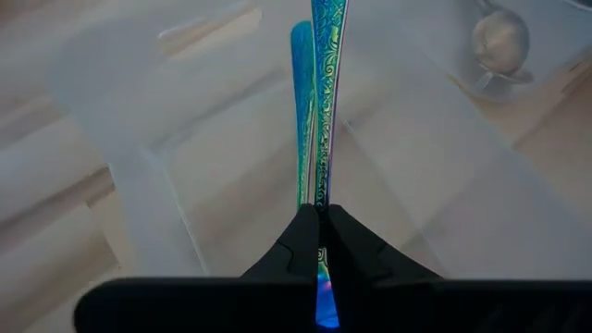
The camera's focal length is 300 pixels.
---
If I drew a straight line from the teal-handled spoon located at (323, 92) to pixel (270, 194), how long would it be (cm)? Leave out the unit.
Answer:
8.7
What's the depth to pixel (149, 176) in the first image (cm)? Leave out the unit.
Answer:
17.5
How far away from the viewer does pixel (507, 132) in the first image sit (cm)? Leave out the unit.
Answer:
19.4
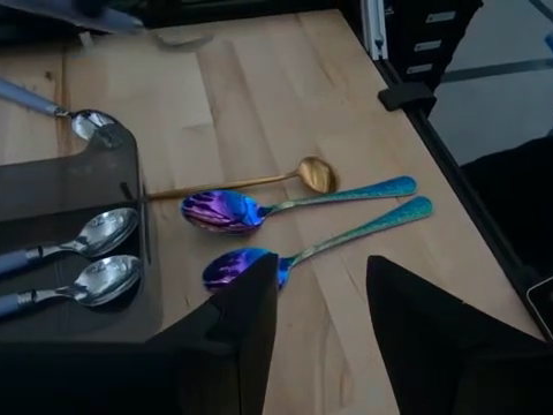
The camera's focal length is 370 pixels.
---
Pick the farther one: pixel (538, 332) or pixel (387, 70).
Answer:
pixel (387, 70)
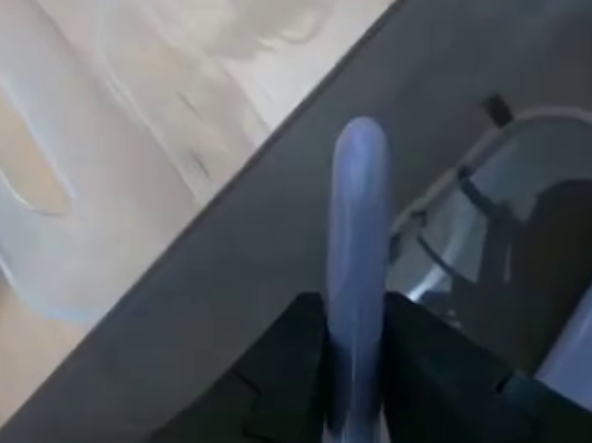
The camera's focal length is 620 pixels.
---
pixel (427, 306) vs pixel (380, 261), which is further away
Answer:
pixel (427, 306)
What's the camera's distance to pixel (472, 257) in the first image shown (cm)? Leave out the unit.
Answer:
16.3
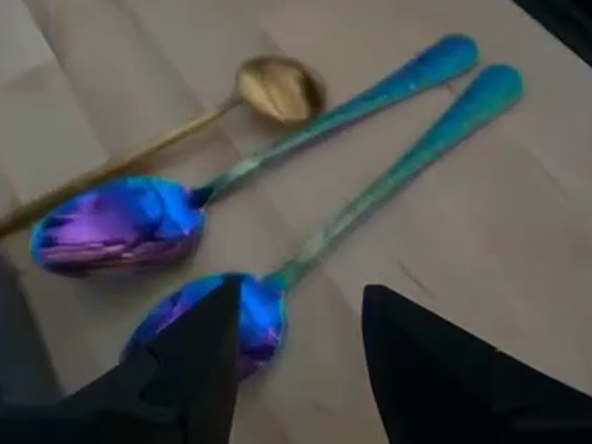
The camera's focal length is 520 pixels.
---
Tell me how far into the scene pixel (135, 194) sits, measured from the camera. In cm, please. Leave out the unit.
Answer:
19.6
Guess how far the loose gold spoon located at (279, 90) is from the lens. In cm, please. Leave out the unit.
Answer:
22.4
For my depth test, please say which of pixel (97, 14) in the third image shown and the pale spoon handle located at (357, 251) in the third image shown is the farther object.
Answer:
pixel (97, 14) in the third image shown
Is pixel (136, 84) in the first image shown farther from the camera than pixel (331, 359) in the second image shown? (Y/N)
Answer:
N.
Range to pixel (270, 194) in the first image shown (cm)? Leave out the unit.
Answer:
17.3
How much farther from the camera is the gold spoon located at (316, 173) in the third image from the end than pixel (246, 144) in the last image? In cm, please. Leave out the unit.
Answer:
9.9
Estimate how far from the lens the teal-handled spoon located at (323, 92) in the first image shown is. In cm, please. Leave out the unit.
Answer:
9.9
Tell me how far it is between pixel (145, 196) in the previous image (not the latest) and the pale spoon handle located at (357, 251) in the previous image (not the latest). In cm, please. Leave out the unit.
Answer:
15.1
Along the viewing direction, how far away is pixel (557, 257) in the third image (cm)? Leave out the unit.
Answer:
15.8
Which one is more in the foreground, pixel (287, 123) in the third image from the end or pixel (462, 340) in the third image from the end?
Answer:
pixel (462, 340) in the third image from the end
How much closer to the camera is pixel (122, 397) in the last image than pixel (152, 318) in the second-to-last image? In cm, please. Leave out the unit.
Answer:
6.2
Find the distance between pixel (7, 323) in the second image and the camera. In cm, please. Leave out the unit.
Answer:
25.5
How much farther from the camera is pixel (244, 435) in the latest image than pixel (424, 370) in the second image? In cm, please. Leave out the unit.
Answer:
11.0
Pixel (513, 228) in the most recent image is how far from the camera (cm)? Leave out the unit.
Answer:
20.6
